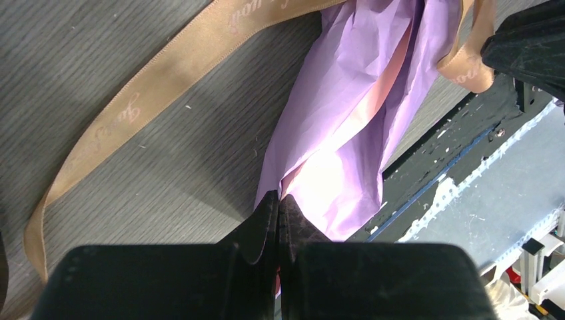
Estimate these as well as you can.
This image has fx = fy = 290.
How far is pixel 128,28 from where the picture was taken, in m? about 0.13 meters
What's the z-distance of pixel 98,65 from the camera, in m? about 0.14 meters
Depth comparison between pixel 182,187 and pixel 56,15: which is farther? pixel 182,187
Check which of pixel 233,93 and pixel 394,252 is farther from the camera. pixel 233,93
